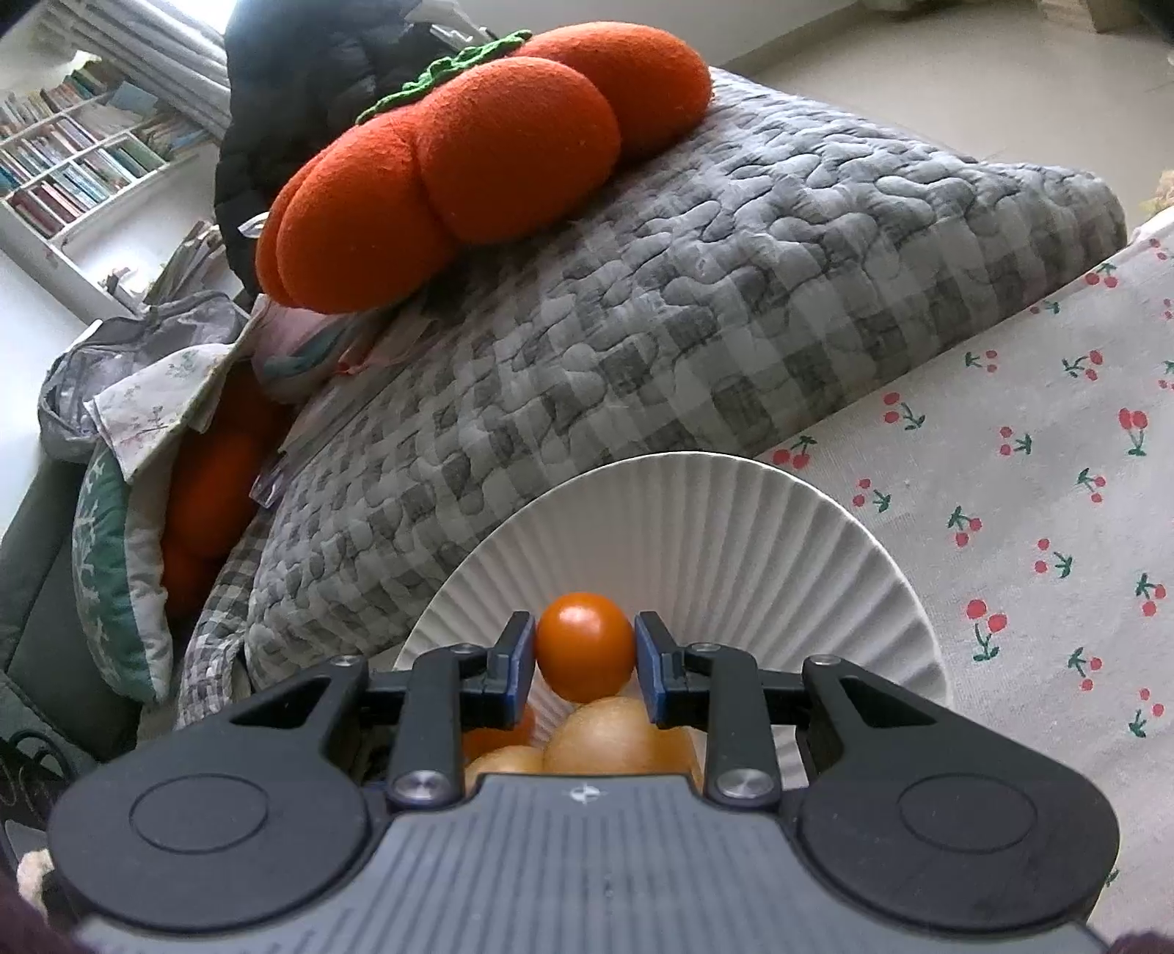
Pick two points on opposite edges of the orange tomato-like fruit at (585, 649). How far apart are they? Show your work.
Actual span ≈ 2.8 cm
Opposite edges: (585, 593), (585, 702)
Apparent span = 702 - 593 = 109 px
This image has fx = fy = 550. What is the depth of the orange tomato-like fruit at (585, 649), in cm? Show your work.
Depth = focal length * actual span / apparent span = 550 * 2.8 / 109 = 14.1 cm
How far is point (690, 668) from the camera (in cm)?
10.3
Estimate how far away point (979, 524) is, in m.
0.14
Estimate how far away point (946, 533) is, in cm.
14.1
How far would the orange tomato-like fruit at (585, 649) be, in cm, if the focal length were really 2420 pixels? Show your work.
Depth = focal length * actual span / apparent span = 2420 * 2.8 / 109 = 62.2 cm
